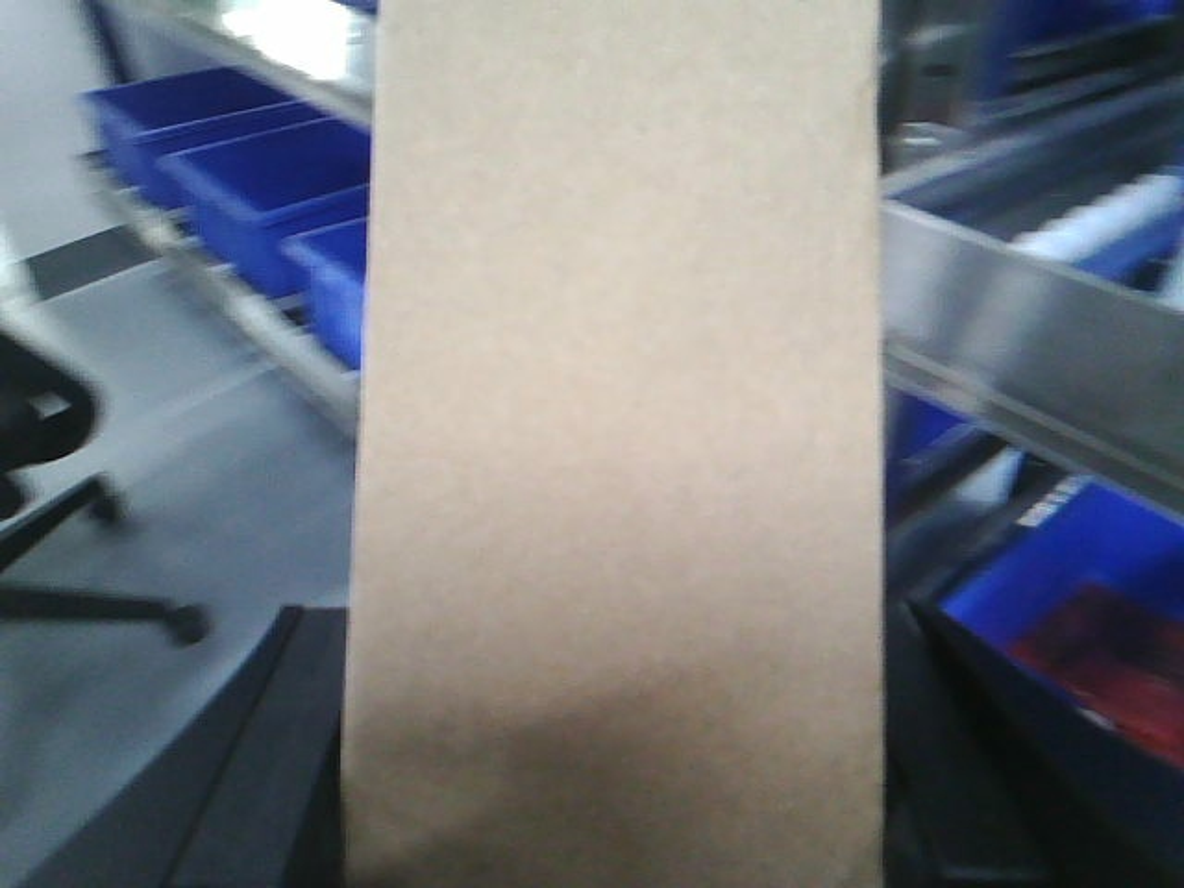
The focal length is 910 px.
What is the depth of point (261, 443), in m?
1.526
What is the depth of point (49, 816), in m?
1.105
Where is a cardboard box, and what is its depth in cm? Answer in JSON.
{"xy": [618, 463], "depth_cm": 8.4}
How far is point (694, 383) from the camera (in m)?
0.084
